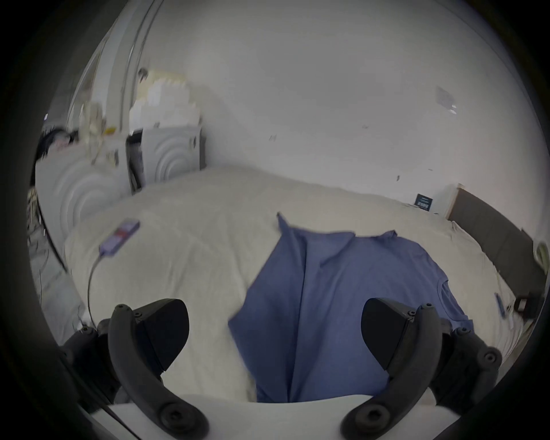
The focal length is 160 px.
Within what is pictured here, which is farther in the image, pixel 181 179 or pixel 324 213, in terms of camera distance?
pixel 181 179

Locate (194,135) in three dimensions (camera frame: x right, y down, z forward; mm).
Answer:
(-631, -665, 1058)

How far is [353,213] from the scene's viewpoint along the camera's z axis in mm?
693

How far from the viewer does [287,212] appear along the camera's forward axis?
61.7 cm

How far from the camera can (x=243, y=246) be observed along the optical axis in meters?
0.42

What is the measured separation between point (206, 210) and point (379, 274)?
1.943 feet

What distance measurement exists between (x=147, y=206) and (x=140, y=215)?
0.07 metres

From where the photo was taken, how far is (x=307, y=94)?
0.89 m

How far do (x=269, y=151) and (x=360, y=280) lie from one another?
3.591ft

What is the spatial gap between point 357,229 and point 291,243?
294 mm

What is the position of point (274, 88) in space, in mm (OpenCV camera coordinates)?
(-8, -964, 928)

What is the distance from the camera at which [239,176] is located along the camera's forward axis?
0.99 meters

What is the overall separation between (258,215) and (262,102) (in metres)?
0.97

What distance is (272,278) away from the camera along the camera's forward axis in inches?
13.29

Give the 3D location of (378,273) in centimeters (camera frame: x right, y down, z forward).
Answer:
(27.2, 14.1, 36.0)

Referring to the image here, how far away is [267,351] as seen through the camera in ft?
0.65

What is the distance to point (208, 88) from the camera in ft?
3.37

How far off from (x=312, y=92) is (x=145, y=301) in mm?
1336

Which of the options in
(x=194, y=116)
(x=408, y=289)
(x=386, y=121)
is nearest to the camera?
(x=408, y=289)

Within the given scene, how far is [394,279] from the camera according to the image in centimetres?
34.2

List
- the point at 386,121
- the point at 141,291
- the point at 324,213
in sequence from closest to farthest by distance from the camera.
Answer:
the point at 141,291 → the point at 324,213 → the point at 386,121

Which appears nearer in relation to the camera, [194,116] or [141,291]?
[141,291]
